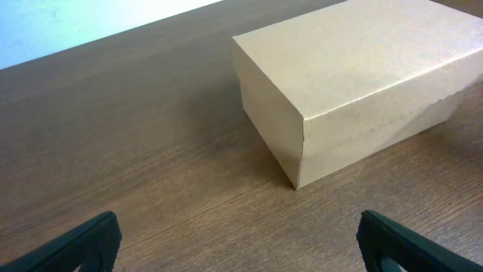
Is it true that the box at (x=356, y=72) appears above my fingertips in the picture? Yes.
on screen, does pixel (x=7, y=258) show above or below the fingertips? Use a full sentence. Pixel (x=7, y=258) appears below the fingertips in the frame.
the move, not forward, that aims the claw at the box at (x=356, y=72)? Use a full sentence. Aligning the claw with the box at (x=356, y=72) in the gripper frame takes 3.5 inches right and 1.4 inches up.
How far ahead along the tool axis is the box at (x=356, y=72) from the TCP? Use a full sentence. The approach depth from the fingertips to the box at (x=356, y=72) is about 4.6 inches.
